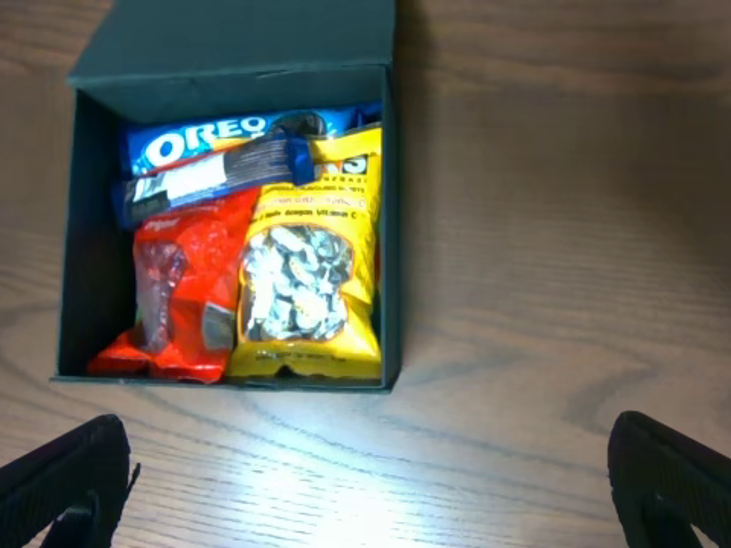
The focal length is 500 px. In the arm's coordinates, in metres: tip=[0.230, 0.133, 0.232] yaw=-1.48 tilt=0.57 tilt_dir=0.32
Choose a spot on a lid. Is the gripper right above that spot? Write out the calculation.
Lid: at (160, 37)
Going straight down, the gripper lands at: (414, 368)
Gap right in the image: about -0.150 m
Gap up in the image: about 0.204 m
Image right, in the arm's axes = (cos(yaw), sin(yaw)) = (cos(-1.48), sin(-1.48)) = (0.091, -0.996)
Image up, in the arm's axes = (-sin(yaw), cos(yaw)) = (0.996, 0.091)
Move = gap right * image right + gap up * image up = -0.150 * (0.091, -0.996) + 0.204 * (0.996, 0.091) = (0.190, 0.168) m
Goal = tip + move = (0.230, 0.133) + (0.190, 0.168) = (0.420, 0.301) m
Length of the move = sqrt(0.190^2 + 0.168^2) = 0.254 m
Lined up (within 0.02 m)? 0.254 >= 0.02, so no
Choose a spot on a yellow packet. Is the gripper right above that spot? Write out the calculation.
Yellow packet: at (306, 334)
Going straight down, the gripper lands at: (414, 368)
Gap right in the image: about -0.062 m
Gap up in the image: about 0.023 m
Image right, in the arm's axes = (cos(yaw), sin(yaw)) = (cos(-1.48), sin(-1.48)) = (0.091, -0.996)
Image up, in the arm's axes = (-sin(yaw), cos(yaw)) = (0.996, 0.091)
Move = gap right * image right + gap up * image up = -0.062 * (0.091, -0.996) + 0.023 * (0.996, 0.091) = (0.017, 0.064) m
Goal = tip + move = (0.230, 0.133) + (0.017, 0.064) = (0.247, 0.197) m
Length of the move = sqrt(0.017^2 + 0.064^2) = 0.066 m
Lined up (within 0.02 m)? 0.066 >= 0.02, so no
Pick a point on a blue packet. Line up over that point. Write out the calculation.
Blue packet: at (160, 145)
Going straight down, the gripper lands at: (414, 368)
Gap right in the image: about -0.166 m
Gap up in the image: about 0.148 m
Image right, in the arm's axes = (cos(yaw), sin(yaw)) = (cos(-1.48), sin(-1.48)) = (0.091, -0.996)
Image up, in the arm's axes = (-sin(yaw), cos(yaw)) = (0.996, 0.091)
Move = gap right * image right + gap up * image up = -0.166 * (0.091, -0.996) + 0.148 * (0.996, 0.091) = (0.132, 0.179) m
Goal = tip + move = (0.230, 0.133) + (0.132, 0.179) = (0.362, 0.312) m
Length of the move = sqrt(0.132^2 + 0.179^2) = 0.222 m
Already lined up (within 0.02 m)? 0.222 >= 0.02, so no
